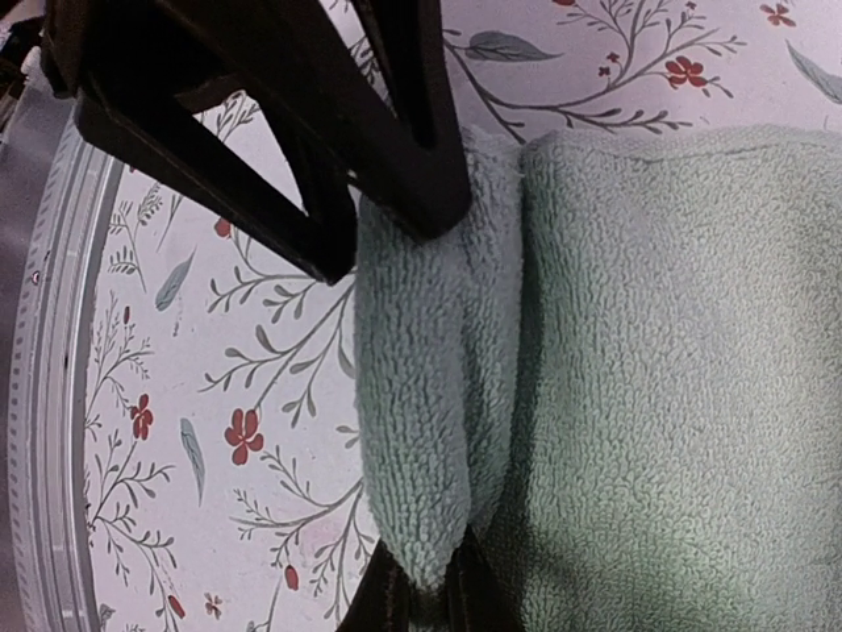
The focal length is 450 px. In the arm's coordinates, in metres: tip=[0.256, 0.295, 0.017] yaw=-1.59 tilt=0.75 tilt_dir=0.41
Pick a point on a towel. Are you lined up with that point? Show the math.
Towel: pixel (665, 435)
Going straight down, the gripper lands at: (447, 529)
Error right in the image ≈ 0.052 m
Error up in the image ≈ 0.022 m
Image right, in the arm's axes = (cos(yaw), sin(yaw)) = (cos(-1.59), sin(-1.59)) = (-0.019, -1.000)
Image up, in the arm's axes = (-sin(yaw), cos(yaw)) = (1.000, -0.019)
Move = error right × image right + error up × image up = 0.052 × (-0.019, -1.000) + 0.022 × (1.000, -0.019) = (0.021, -0.052) m
Target = tip + move = (0.256, 0.295) + (0.021, -0.052) = (0.277, 0.243) m
Distance to move = √(0.021² + (-0.052)²) = 0.056 m
Lined up (within 0.02 m)? 0.056 ≥ 0.02, so no
